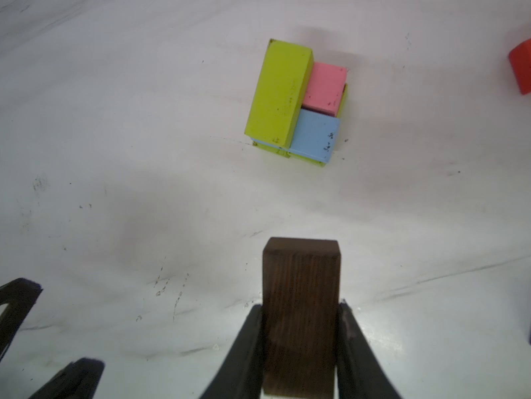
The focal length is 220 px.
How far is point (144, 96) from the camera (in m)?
0.220
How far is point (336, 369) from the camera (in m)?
0.083
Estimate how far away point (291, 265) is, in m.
0.084
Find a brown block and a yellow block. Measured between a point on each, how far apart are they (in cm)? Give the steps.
Brown block: pixel (302, 263), depth ≈ 8.4 cm
Yellow block: pixel (280, 92), depth ≈ 14.5 cm
Gap in the image plane ≈ 8.6 cm
Depth gap = 14.5 - 8.4 = 6.1 cm
Total distance = sqrt(gap in the image plane^2 + depth gap^2) = sqrt(8.6^2 + 6.1^2) = 10.5 cm
